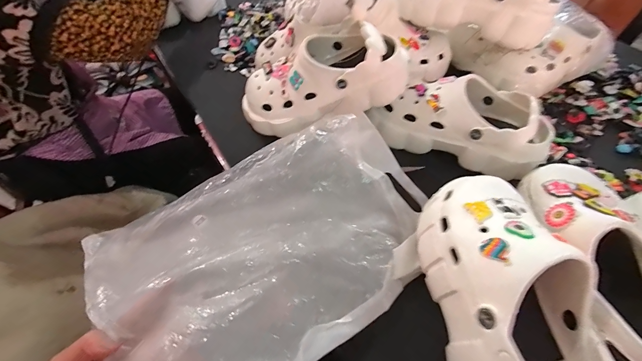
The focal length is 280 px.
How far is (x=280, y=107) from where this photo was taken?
0.438 metres

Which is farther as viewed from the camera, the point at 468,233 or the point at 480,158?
the point at 480,158

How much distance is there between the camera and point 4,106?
0.562m

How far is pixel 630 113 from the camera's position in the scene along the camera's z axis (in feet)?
1.677

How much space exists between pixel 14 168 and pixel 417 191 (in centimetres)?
98.9

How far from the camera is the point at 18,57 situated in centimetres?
47.5

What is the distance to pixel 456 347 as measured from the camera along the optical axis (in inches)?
10.21

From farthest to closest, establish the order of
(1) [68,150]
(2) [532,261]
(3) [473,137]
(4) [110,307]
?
1. (1) [68,150]
2. (3) [473,137]
3. (4) [110,307]
4. (2) [532,261]

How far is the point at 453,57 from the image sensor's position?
0.573 m

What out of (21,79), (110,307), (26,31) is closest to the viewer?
(110,307)

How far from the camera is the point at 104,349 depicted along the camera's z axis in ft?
0.792

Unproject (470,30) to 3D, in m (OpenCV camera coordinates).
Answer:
(0.301, -0.303, 0.565)

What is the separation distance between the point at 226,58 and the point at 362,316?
23.34 inches

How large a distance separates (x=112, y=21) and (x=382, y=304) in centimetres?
62.6

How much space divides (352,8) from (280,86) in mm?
152

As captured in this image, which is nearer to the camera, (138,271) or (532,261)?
(532,261)

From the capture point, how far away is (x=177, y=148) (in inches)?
33.65

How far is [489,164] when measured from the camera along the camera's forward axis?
0.394 meters

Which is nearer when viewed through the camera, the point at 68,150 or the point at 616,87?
the point at 616,87

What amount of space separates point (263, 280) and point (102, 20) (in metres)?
0.530

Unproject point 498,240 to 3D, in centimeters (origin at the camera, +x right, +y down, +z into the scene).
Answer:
(16.2, 5.4, 25.5)

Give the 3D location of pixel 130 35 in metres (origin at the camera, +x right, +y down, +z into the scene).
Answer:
(-0.350, -0.267, 0.517)

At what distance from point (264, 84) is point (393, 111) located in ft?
0.690
